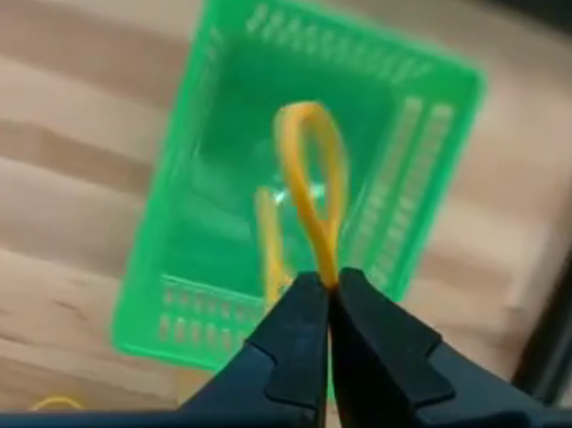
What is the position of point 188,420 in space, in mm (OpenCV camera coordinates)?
(-6, 13, 35)

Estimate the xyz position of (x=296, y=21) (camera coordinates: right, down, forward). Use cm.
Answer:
(0.4, -7.3, 20.9)

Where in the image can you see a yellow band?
(309, 198)

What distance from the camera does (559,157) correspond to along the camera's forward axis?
0.949ft

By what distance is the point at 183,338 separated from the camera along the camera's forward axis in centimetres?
23.8

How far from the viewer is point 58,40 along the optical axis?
0.24 meters

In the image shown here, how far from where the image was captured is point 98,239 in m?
0.27

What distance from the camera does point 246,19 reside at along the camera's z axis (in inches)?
8.46

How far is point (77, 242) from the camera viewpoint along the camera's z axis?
266 millimetres

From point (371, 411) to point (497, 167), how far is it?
23.9cm

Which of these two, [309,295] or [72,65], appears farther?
[72,65]

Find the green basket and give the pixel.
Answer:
(296, 241)

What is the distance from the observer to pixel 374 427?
0.239 ft

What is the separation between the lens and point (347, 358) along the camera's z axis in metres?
0.08

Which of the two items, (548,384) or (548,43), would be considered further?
(548,384)

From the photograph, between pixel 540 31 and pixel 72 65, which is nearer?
pixel 72 65

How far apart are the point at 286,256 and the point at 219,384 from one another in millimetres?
218

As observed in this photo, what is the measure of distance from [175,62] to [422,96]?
0.11 metres

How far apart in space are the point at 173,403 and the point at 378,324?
24.6cm
